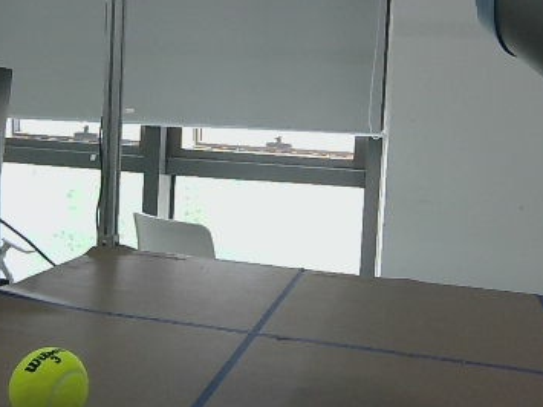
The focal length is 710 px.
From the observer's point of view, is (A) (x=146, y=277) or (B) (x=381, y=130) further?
(B) (x=381, y=130)

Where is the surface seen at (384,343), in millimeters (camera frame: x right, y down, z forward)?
(143, 177, 933)

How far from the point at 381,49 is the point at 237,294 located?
1.637 m

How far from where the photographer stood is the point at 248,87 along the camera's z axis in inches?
103.70

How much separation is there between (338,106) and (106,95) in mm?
1370

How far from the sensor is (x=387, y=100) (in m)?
2.487

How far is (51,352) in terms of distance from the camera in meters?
0.628

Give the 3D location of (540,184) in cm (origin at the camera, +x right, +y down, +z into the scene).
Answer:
(88.4, -6.6, 240.8)

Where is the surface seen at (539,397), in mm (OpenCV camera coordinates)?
(283, 204, 796)

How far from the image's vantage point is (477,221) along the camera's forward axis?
8.074 feet

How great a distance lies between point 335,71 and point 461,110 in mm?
457

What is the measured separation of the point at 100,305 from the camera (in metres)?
0.995

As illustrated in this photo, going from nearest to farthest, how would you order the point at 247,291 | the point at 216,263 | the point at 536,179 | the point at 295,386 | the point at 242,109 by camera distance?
the point at 295,386 → the point at 247,291 → the point at 216,263 → the point at 536,179 → the point at 242,109

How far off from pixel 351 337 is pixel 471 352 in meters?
0.148

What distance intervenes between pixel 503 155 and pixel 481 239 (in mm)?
293

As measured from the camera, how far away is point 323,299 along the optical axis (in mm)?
1117

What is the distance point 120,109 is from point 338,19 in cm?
138.7

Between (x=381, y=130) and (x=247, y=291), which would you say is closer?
(x=247, y=291)

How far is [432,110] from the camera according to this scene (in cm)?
245.5

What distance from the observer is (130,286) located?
1.105m

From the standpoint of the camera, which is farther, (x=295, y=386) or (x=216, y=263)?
(x=216, y=263)

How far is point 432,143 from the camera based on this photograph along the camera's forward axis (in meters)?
2.467

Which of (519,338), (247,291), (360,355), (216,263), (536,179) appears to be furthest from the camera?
(536,179)
